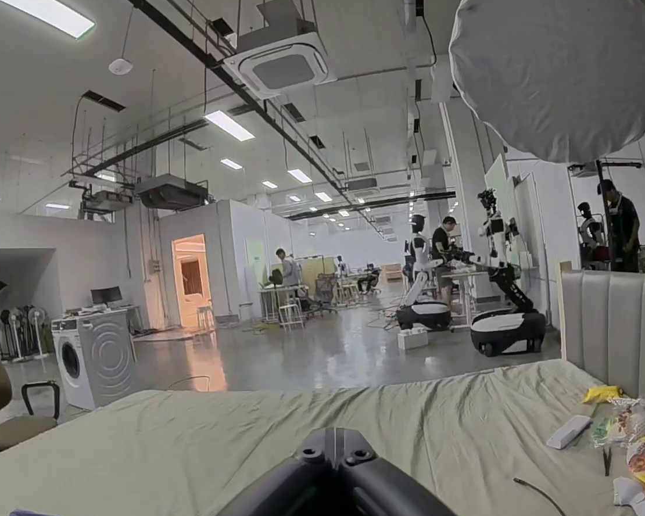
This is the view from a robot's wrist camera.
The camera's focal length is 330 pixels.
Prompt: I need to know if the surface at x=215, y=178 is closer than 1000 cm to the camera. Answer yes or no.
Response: Yes.

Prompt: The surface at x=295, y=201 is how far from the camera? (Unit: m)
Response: 8.609 m.

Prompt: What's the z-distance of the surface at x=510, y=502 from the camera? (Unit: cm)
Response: 41.5 cm.

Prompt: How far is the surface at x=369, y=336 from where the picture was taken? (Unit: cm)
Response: 451.1 cm.

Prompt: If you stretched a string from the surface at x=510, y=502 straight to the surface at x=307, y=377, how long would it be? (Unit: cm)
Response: 279.0 cm.

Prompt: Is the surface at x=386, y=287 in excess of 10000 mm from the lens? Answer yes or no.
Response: No.

